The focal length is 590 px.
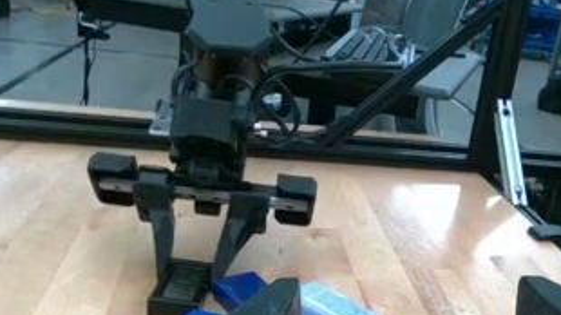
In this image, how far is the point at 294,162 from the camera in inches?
29.31

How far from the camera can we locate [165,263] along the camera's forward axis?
1.467ft

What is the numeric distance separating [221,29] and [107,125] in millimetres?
374

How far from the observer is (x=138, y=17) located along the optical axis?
118.1 centimetres

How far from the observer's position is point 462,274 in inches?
19.66

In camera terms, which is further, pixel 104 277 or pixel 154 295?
pixel 104 277

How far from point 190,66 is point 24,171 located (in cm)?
27.5

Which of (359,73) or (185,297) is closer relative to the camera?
(185,297)

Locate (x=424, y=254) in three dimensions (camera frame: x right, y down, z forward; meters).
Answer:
(0.135, 0.091, 0.533)

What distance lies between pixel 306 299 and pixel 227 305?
80 mm

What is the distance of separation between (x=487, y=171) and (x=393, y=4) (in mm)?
1401

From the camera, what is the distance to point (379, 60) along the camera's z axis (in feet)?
3.255

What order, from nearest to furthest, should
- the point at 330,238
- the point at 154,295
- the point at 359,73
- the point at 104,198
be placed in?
1. the point at 154,295
2. the point at 104,198
3. the point at 330,238
4. the point at 359,73

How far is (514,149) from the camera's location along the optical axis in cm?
71.4

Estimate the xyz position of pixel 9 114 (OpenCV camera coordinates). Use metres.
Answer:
(-0.330, -0.051, 0.773)

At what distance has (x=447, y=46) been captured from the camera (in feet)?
2.378

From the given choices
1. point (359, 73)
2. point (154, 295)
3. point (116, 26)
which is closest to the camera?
point (154, 295)

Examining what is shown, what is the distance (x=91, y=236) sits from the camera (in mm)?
516

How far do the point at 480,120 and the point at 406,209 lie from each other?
0.688ft

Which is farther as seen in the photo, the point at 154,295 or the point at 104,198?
the point at 104,198

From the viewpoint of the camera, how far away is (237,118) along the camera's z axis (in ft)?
1.473

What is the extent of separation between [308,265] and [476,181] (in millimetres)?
340

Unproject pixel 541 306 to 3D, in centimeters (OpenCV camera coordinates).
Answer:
(4.2, 2.4, 8.8)
